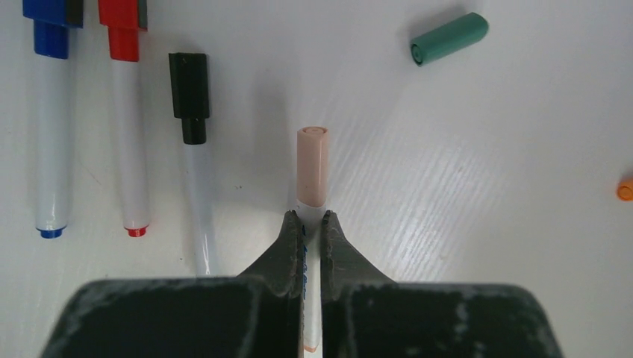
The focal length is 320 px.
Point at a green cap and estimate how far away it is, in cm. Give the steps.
Location: (457, 33)
Edge pixels: (412, 54), (486, 21)
Size in the image = √((486 − 412)² + (54 − 21)²) = 81 px
Real size ≈ 3.3 cm
Depth = focal length × real size / size in the image = 320 × 3.3 / 81 = 13.0 cm
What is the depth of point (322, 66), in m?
0.13
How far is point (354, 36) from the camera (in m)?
0.13
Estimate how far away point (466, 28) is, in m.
0.13
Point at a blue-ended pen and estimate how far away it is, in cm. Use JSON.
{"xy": [54, 118], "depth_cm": 11.5}
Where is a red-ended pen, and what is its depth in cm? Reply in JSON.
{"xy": [124, 50], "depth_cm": 10.9}
